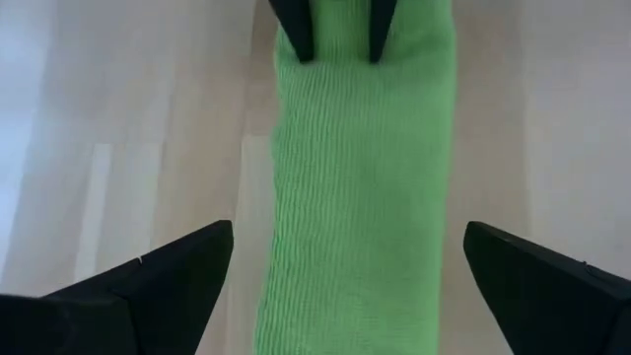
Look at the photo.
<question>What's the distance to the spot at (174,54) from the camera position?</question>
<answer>approx. 18.1 cm</answer>
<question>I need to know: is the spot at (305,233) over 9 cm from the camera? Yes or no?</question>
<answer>yes</answer>
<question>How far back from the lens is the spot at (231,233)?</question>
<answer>approx. 10.6 cm</answer>
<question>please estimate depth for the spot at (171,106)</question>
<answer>approx. 17.6 cm</answer>
